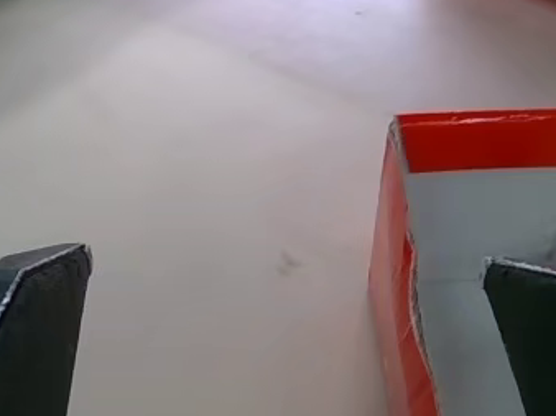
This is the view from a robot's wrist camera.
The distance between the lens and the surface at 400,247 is 15.5 centimetres.
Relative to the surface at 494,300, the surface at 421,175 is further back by 9.3 centimetres.
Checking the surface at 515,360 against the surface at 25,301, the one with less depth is the surface at 25,301.
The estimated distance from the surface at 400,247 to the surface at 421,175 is 4.8 centimetres.
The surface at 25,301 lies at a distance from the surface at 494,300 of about 7.1 centimetres.
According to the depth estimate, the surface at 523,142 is 19.1 centimetres from the camera.
